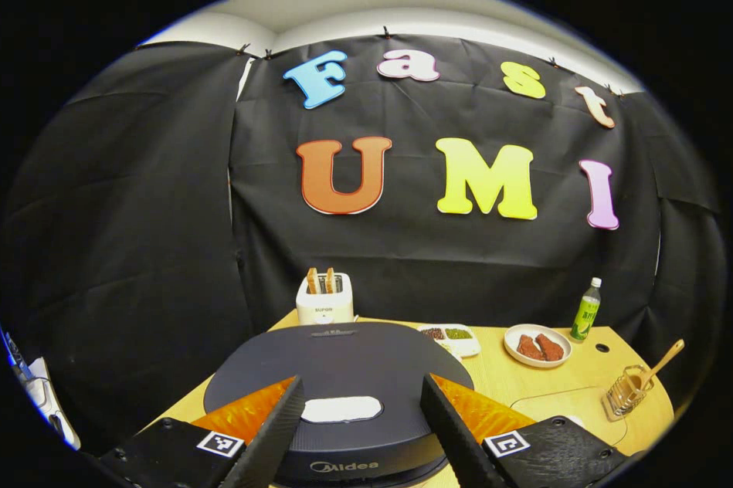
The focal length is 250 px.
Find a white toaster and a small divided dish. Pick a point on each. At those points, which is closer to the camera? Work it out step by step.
White toaster: at (324, 297), depth: about 56.9 cm
Small divided dish: at (451, 337), depth: about 62.7 cm
Depths: 56.9 < 62.7
Answer: white toaster
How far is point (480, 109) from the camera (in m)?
0.617
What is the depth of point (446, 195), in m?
0.737
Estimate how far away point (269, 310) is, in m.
0.983
